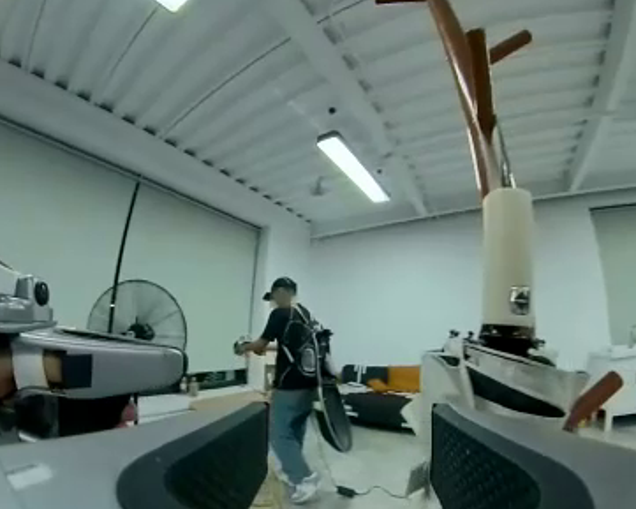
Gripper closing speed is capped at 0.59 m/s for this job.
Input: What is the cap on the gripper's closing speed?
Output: The gripper's closing speed is capped at 0.59 m/s.
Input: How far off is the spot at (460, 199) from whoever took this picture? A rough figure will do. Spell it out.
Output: three hundred eleven centimetres
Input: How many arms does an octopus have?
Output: An octopus has eight arms.
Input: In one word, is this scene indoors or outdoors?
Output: Indoors
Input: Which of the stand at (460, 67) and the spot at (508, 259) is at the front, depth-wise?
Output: the spot at (508, 259)
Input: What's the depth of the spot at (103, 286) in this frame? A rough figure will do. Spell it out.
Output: two hundred nine centimetres
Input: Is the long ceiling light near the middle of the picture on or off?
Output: The long ceiling light is on.
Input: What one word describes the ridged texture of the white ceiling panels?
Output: Corrugated
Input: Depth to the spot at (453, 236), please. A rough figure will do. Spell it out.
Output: three hundred nineteen centimetres
